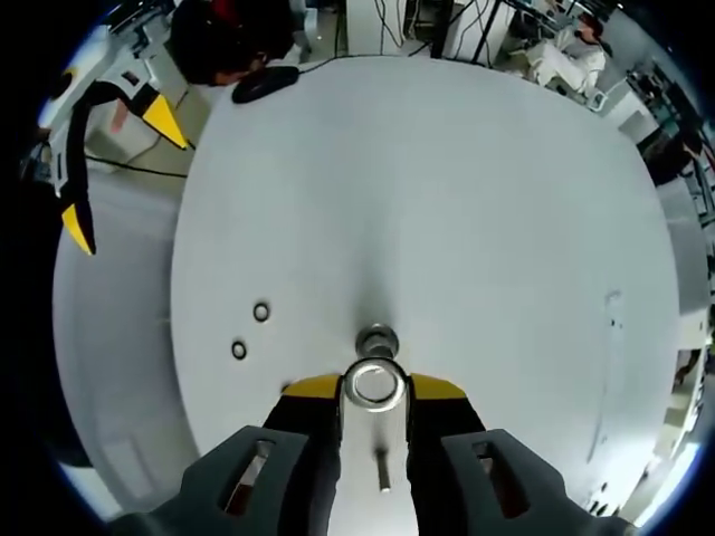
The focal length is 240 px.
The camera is 21 centimeters above the table.
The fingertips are 7 centimeters off the table.
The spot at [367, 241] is 0 centimeters above the table.
